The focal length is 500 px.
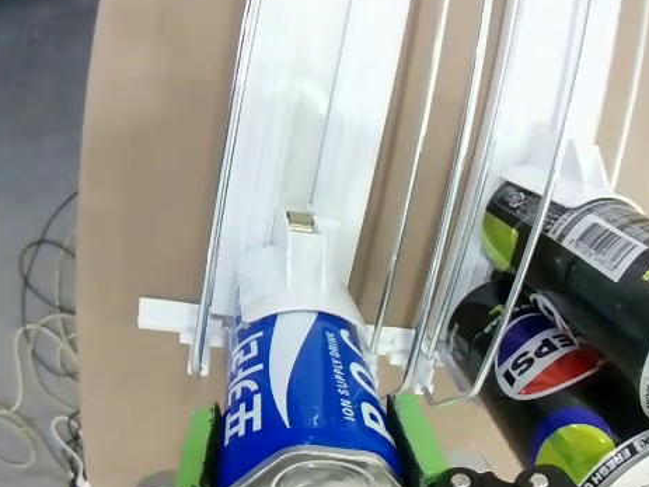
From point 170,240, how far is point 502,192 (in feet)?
0.530

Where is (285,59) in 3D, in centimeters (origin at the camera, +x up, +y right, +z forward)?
(8.1, -1.6, 21.3)

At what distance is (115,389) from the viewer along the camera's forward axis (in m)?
0.257

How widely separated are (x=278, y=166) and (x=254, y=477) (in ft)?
0.493

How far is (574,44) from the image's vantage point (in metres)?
0.229

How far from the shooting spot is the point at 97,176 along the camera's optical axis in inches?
8.68

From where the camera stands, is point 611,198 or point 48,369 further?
point 48,369

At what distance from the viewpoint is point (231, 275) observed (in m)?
0.238

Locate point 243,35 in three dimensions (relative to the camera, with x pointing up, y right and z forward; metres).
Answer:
(0.092, -0.035, 0.209)

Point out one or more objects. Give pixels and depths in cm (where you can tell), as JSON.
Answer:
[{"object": "wire dividers", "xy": [410, 199]}, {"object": "Pepsi can", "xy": [533, 369], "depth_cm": 18.6}, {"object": "white end stopper", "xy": [300, 257], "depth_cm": 18.7}, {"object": "blue can", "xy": [306, 413], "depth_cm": 11.7}]

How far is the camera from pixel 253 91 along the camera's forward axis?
0.216m

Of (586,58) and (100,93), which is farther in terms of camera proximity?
(586,58)

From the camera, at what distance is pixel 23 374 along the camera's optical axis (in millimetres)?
1205

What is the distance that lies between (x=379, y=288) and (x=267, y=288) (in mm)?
92

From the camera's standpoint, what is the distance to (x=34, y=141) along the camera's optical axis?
1.047 metres

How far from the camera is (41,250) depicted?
1.122 meters

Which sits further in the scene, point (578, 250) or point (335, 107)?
point (335, 107)

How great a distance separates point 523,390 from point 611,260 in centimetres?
6.4
